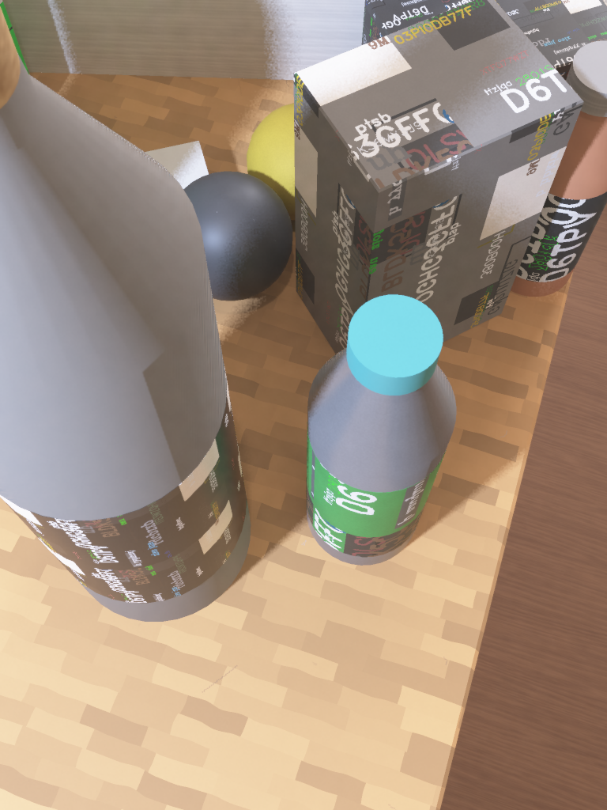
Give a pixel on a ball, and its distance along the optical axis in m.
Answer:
(241,232), 0.441 m

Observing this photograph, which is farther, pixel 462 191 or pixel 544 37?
pixel 544 37

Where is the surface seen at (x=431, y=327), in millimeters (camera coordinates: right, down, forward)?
(41, -24, 286)

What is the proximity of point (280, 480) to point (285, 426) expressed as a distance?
0.029 meters

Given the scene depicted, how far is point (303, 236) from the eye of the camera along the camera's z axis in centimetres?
43.9

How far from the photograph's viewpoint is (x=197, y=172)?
0.497 meters

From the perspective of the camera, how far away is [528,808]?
1163 millimetres

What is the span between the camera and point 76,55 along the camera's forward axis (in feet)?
1.809

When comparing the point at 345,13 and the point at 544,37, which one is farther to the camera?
the point at 345,13

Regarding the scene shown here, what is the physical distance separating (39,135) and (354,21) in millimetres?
387

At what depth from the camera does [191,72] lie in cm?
56.0

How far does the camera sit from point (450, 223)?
0.376m

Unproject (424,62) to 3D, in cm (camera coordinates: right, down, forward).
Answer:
(4.7, -13.4, 35.4)

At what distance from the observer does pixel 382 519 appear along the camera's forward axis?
368 millimetres

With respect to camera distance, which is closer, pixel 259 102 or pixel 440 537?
pixel 440 537

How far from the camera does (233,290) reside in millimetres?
459

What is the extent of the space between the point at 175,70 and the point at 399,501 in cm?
34.2

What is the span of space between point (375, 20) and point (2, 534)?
1.059ft

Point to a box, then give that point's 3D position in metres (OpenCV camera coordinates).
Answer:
(425, 168), at (0.045, -0.087, 0.332)
